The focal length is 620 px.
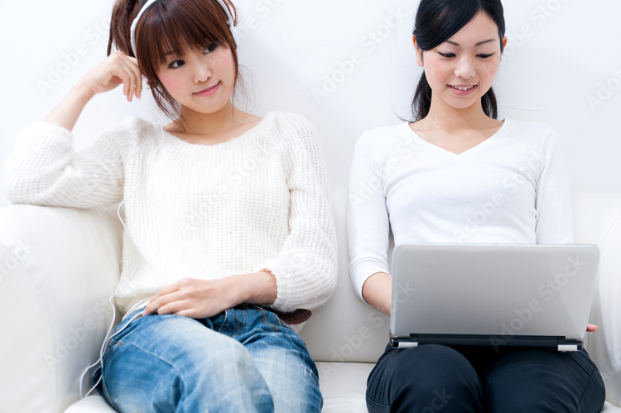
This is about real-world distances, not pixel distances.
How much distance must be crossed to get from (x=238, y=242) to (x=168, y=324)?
0.85 ft

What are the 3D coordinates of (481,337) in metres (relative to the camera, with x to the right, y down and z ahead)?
(0.30, 0.23, 1.09)

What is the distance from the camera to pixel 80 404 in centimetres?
110

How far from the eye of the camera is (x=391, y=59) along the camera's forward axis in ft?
5.21

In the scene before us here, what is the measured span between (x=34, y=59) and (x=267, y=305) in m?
0.92

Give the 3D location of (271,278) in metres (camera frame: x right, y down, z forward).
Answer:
(-0.08, 0.14, 1.25)

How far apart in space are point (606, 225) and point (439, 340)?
59cm

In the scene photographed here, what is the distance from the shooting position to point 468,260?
3.19 feet

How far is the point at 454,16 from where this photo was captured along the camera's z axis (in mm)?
1317

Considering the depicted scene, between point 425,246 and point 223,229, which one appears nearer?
point 425,246

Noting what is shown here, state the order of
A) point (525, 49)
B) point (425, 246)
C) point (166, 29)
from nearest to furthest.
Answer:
1. point (425, 246)
2. point (166, 29)
3. point (525, 49)

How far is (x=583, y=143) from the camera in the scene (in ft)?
5.25

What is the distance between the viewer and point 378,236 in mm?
1398

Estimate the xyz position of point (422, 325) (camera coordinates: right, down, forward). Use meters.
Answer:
(0.19, 0.21, 1.09)

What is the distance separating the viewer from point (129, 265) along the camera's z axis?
1335mm

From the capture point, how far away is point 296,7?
5.16 feet

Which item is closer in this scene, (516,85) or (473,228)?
(473,228)

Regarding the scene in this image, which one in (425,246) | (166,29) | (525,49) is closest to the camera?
(425,246)

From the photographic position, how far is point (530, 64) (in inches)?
62.2

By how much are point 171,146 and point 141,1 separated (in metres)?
0.32

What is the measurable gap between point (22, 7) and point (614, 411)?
1638 millimetres

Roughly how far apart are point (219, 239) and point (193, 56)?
39 cm

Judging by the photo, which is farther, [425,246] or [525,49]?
[525,49]
